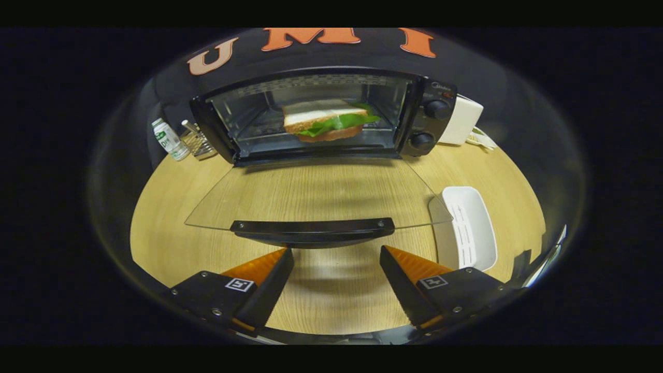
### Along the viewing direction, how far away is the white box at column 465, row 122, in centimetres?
Depth: 24.9 cm.

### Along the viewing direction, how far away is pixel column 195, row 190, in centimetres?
Depth: 25.6 cm.

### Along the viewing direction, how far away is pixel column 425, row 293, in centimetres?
Depth: 6.3 cm.

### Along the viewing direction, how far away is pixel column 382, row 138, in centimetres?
Depth: 25.6 cm.

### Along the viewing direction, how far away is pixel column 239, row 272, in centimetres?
Depth: 9.1 cm.

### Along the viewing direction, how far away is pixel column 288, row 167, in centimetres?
Depth: 27.9 cm.

